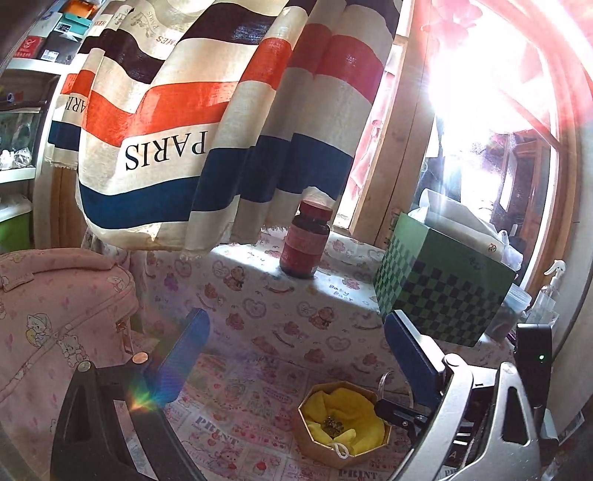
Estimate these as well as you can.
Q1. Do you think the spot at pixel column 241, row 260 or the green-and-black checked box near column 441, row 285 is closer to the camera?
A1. The green-and-black checked box near column 441, row 285 is closest.

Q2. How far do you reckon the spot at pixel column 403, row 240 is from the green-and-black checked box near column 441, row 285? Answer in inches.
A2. They're about 3.4 inches apart.

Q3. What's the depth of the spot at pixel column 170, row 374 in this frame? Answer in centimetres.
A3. 6.6 centimetres from the camera.

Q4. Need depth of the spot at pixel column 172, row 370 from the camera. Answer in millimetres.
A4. About 68 millimetres from the camera.

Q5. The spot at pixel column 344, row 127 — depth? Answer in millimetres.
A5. It's roughly 227 millimetres from the lens.

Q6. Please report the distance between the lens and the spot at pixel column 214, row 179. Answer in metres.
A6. Close to 0.212 metres.

